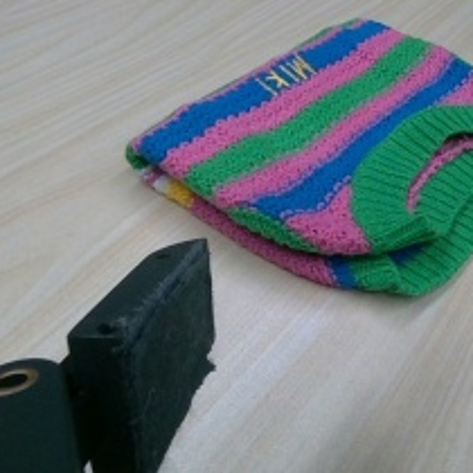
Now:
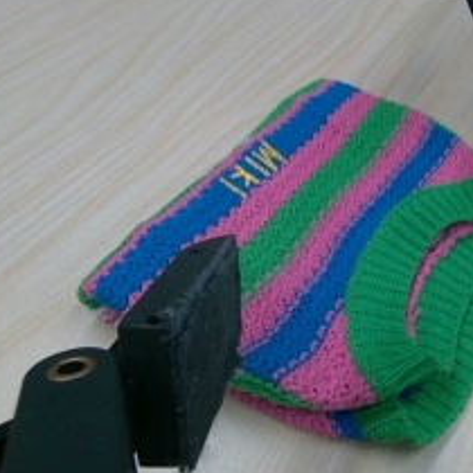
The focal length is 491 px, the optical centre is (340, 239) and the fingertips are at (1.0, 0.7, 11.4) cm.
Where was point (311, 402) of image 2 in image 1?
[311, 241]
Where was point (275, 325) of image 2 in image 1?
[289, 186]
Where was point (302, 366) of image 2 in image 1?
[307, 214]
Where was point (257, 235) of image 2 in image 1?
[283, 125]
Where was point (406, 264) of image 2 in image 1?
[413, 161]
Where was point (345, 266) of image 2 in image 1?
[357, 155]
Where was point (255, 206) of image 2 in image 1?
[284, 102]
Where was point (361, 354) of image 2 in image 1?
[360, 215]
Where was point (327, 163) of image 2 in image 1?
[353, 80]
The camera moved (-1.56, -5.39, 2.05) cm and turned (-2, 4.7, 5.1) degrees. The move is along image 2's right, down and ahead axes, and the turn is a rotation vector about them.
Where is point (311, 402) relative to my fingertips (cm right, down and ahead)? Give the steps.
Match in image 1: (311, 241)
Lens distortion: small
With the camera's turn undone = (311, 241) rotated by (2, -4.7, -5.1) degrees = (270, 228)
Shift in y = 228 - 402 = -174 px
Pixels from centre = 228 - 239 = -11 px
Depth = (focal length * move down - pixels from centre * move ahead) / shift = (491 * (-5.39) - (-11) * 2.05) / (-174) = (-2646.49 - (-22.55)) / (-174) = -2623.94 / (-174) = 15.1 cm
Right of the camera = (x - centre x) * depth / focal length = (311 - 340) * 15.1 / 491 = -0.9 cm
Down from the camera = (y - centre y) * depth / focal length = (402 - 239) * 15.1 / 491 = 5.0 cm
Offset = (right, down, depth) - fingertips = (-0.9, 5.0, 15.1) - (1.0, 0.7, 11.4) = (-1.9, 4.3, 3.7) cm
Between the fingers? no
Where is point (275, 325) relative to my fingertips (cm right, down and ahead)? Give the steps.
Match in image 1: (289, 186)
Lens distortion: small
With the camera's turn undone = (289, 186) rotated by (2, -4.7, -5.1) degrees = (242, 174)
Shift in y = 174 - 325 = -151 px
Pixels from centre = 174 - 239 = -65 px
Depth = (focal length * move down - pixels from centre * move ahead) / shift = (491 * (-5.39) - (-65) * 2.05) / (-151) = (-2646.49 - (-133.25)) / (-151) = -2513.24 / (-151) = 16.6 cm
Right of the camera = (x - centre x) * depth / focal length = (275 - 340) * 16.6 / 491 = -2.2 cm
Down from the camera = (y - centre y) * depth / focal length = (325 - 239) * 16.6 / 491 = 2.9 cm
Offset = (right, down, depth) - fingertips = (-2.2, 2.9, 16.6) - (1.0, 0.7, 11.4) = (-3.2, 2.2, 5.2) cm
Between the fingers? no
